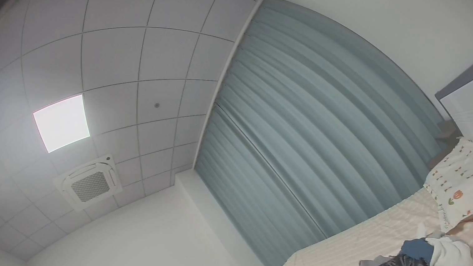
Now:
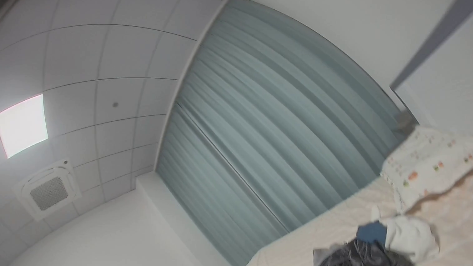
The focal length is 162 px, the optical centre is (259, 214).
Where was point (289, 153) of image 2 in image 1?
[331, 158]
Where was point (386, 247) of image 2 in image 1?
[431, 265]
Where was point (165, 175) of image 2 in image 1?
[203, 173]
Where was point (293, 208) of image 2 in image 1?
[332, 213]
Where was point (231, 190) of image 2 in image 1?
[270, 192]
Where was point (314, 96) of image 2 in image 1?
[358, 101]
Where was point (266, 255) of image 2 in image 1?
[303, 258]
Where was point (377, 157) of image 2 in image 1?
[420, 166]
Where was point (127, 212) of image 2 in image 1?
[166, 207]
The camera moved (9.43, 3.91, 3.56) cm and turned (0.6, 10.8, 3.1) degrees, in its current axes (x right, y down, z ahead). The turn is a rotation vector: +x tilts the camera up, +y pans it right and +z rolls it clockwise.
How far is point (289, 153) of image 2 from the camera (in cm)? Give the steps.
In image 1: (331, 158)
Lens distortion: too large to triangulate
Estimated depth ≈ 160.3 cm
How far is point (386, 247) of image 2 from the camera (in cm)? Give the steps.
In image 1: (431, 265)
Lens distortion: too large to triangulate
Estimated depth ≈ 38.0 cm
